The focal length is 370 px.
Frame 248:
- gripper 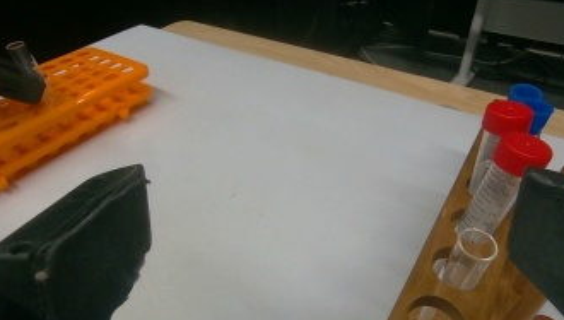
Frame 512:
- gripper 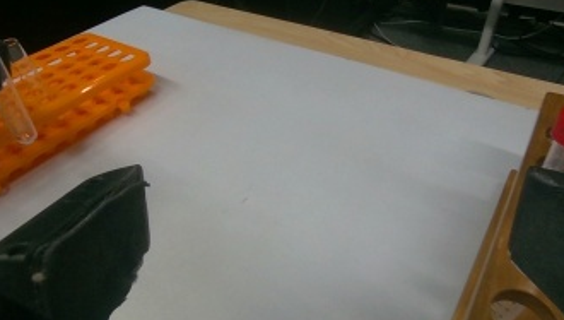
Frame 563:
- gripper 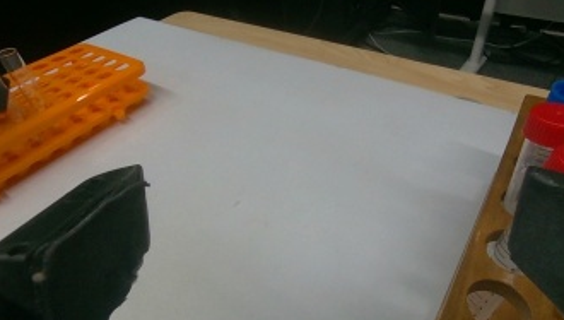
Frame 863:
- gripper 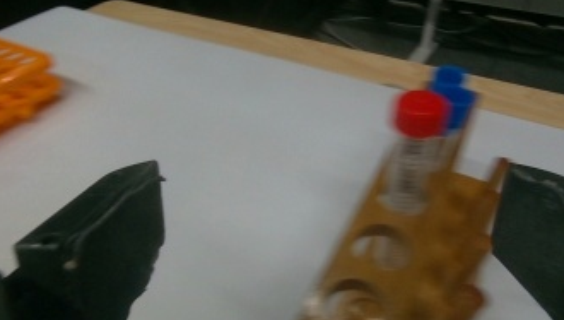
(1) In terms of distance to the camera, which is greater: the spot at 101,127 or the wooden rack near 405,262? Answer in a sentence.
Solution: The spot at 101,127 sits farther back.
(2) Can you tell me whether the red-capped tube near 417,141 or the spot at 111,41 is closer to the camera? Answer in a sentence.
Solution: I'd say the red-capped tube near 417,141.
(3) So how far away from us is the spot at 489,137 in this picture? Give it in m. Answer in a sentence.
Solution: I'd say 0.321 m.
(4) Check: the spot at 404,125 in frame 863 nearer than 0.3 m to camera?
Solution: yes
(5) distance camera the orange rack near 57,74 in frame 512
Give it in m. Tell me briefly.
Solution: Maybe 0.380 m.
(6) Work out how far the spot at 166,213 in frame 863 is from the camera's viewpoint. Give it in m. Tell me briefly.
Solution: Estimated at 0.282 m.
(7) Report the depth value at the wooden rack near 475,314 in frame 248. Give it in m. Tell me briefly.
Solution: Approximately 0.148 m.
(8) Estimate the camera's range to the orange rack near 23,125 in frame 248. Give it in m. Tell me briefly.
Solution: Roughly 0.349 m.
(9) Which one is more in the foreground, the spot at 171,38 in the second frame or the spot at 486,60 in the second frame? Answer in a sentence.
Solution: Pretty sure it's the spot at 171,38 in the second frame.
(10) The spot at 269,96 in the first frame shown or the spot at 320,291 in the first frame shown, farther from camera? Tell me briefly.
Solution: Probably the spot at 269,96 in the first frame shown.
